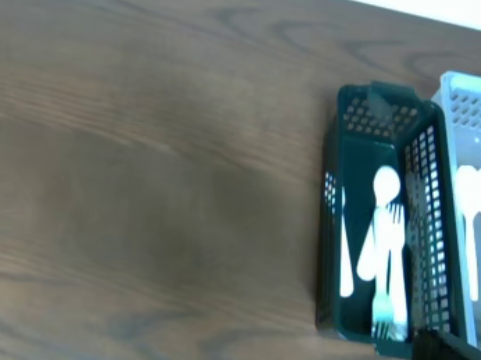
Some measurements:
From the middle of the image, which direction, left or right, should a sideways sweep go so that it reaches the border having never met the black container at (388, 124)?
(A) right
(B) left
(B)
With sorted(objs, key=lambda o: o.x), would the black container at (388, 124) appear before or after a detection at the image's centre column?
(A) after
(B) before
(A)
